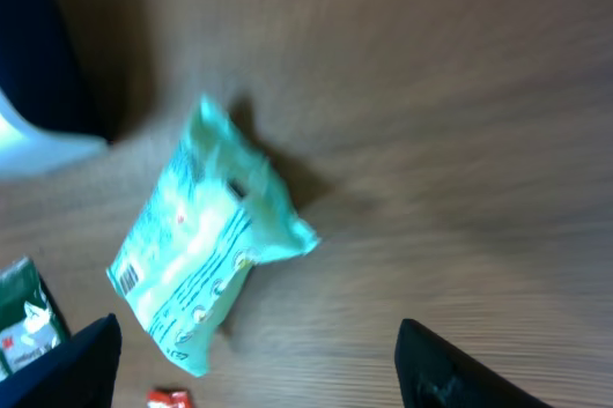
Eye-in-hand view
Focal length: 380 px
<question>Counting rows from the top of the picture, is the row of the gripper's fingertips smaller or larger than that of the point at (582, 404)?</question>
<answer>smaller</answer>
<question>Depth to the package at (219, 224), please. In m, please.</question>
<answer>0.159 m</answer>
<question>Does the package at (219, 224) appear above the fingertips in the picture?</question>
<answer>yes</answer>
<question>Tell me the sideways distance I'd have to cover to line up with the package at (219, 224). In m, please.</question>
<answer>left by 0.017 m</answer>
